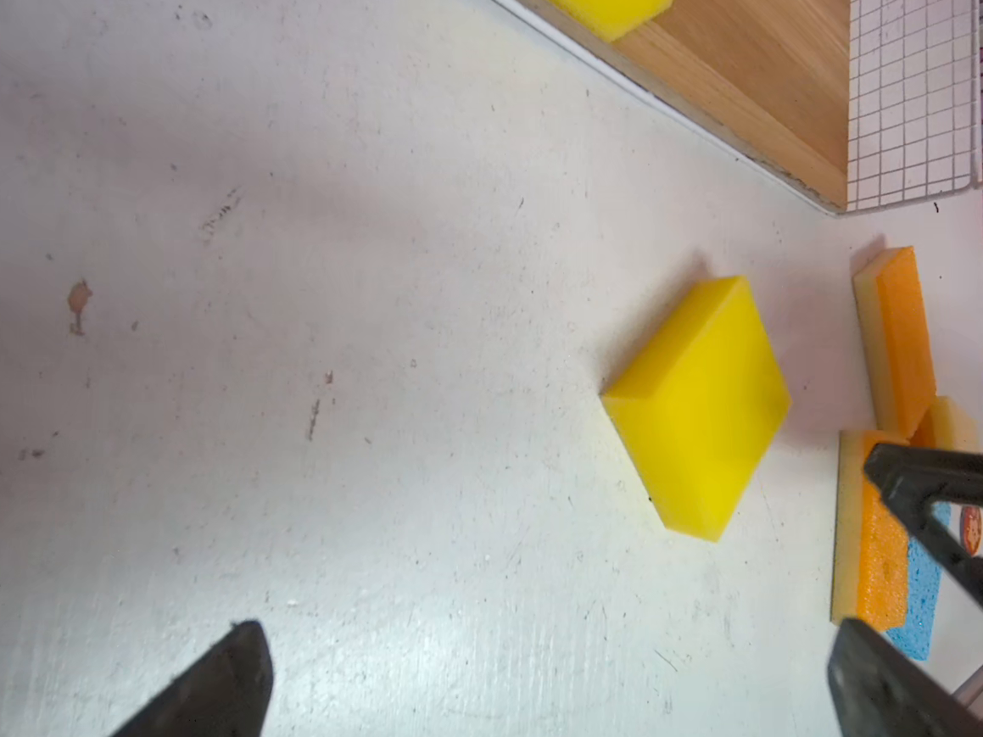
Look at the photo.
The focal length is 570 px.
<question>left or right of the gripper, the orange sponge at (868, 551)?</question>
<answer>right</answer>
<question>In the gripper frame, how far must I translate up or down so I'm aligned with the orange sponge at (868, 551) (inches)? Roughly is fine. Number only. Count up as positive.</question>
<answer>-7</answer>
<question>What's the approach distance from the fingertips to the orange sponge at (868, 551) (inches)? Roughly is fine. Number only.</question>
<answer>8</answer>
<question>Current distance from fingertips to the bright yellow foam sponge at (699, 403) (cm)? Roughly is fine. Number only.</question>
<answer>15</answer>
